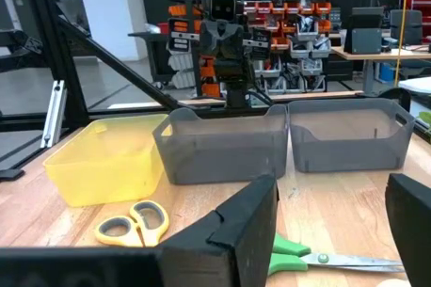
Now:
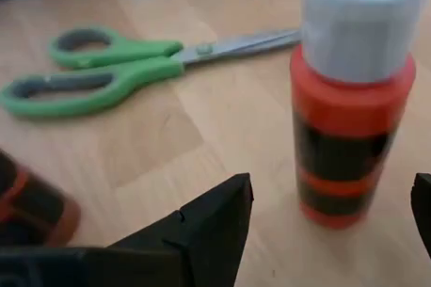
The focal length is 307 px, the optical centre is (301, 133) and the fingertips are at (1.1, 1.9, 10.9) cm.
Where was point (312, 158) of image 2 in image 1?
out of view
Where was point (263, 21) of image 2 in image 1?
[367, 245]
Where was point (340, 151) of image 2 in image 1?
out of view
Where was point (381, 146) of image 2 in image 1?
out of view
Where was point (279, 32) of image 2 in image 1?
[375, 260]
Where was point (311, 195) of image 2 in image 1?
out of view
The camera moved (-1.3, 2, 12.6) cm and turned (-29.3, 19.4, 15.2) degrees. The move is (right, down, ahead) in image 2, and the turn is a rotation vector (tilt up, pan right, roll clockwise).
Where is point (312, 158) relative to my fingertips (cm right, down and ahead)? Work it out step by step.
In image 1: out of view, so can't triangulate
Estimated depth: about 9.8 cm
Right of the camera = (x - centre x) * depth / focal length = (312 - 301) * 9.8 / 307 = 0.4 cm
Down from the camera = (y - centre y) * depth / focal length = (158 - 133) * 9.8 / 307 = 0.8 cm
Offset = (right, down, depth) - fingertips = (0.4, 0.8, 9.8) - (1.1, 1.9, 10.9) = (-0.7, -1.1, -1.1) cm
Would closing now pinch that exact spot? maybe
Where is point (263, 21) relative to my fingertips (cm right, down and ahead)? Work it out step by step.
In image 1: (367, 245)
Lens distortion: small
Without the rotation = (367, 245) rotated by (29.3, -19.4, -15.2) degrees = (265, 77)
Parallax in y = 77 - 21 = 56 px
Pixels from centre = 77 - 133 = -56 px
Depth = (focal length * move down - pixels from centre * move ahead) / parallax = (307 * 2 - (-56) * 12.6) / 56 = (614 - (-705.6)) / 56 = 1319.6 / 56 = 23.6 cm
Right of the camera = (x - centre x) * depth / focal length = (263 - 301) * 23.6 / 307 = -2.9 cm
Down from the camera = (y - centre y) * depth / focal length = (21 - 133) * 23.6 / 307 = -8.6 cm
Offset = (right, down, depth) - fingertips = (-2.9, -8.6, 23.6) - (1.1, 1.9, 10.9) = (-4.0, -10.5, 12.7) cm
Would closing now pinch that exact spot? no
